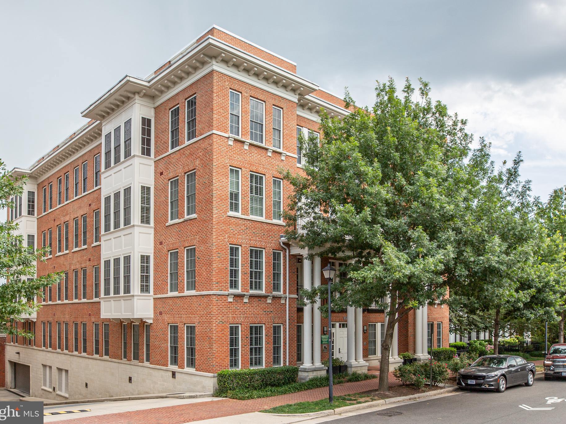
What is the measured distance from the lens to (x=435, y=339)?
3263 centimetres

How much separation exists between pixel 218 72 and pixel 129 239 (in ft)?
29.4

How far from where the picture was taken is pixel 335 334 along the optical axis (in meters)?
26.0

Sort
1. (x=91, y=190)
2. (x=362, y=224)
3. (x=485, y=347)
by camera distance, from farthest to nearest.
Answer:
1. (x=485, y=347)
2. (x=91, y=190)
3. (x=362, y=224)

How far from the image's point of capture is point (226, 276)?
2103 cm

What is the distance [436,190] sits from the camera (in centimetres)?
1684

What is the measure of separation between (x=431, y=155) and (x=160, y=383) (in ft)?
49.9

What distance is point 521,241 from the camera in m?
20.2

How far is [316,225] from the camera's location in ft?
64.8

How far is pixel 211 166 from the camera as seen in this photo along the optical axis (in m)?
21.2

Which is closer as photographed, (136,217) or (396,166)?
(396,166)

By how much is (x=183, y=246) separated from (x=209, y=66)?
7842mm

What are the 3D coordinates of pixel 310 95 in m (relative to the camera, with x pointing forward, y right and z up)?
(25.76, 1.38, 5.93)

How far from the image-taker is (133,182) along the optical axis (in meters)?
24.4

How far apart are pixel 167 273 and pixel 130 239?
2617mm

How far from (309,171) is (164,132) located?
845cm

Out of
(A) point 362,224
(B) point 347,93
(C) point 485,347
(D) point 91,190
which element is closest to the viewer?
(A) point 362,224

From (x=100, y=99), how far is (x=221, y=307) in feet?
42.1

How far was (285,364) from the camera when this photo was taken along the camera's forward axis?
22456 millimetres

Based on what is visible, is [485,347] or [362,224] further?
[485,347]

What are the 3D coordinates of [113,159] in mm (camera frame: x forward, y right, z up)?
(26600, -8810, 2732)

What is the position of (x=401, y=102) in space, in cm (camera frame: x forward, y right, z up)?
(1903, 444, 411)
